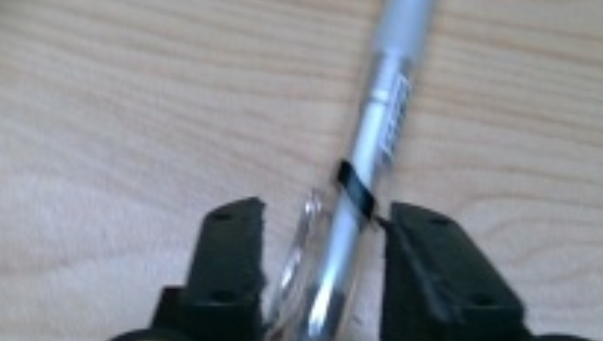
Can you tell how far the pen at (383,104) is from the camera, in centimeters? 14.8
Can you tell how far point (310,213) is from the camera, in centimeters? 13.3
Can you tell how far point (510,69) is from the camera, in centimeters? 16.2
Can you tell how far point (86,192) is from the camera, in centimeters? 13.3
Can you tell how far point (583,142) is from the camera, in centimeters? 15.1
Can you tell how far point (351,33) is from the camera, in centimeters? 16.4
